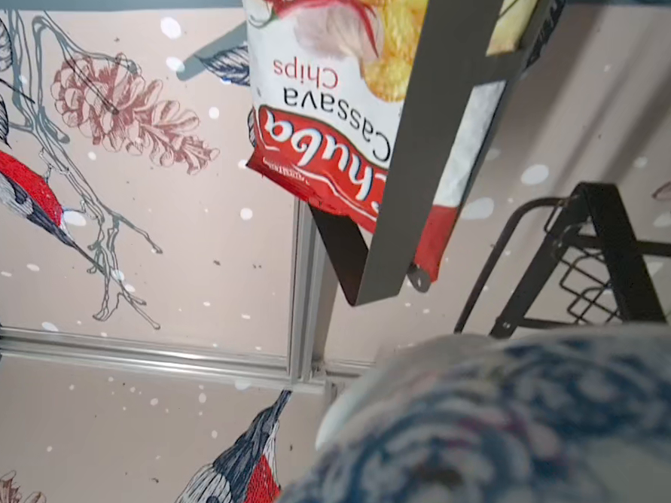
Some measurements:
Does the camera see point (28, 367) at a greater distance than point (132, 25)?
yes
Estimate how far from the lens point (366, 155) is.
about 13.3 inches
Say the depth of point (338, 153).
about 14.3 inches
